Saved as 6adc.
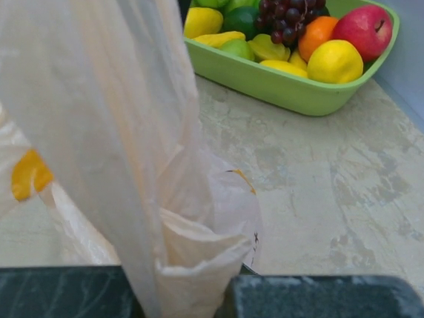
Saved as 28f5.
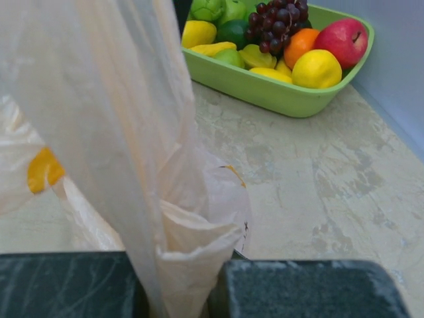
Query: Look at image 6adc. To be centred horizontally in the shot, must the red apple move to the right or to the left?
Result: left
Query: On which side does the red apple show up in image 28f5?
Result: right
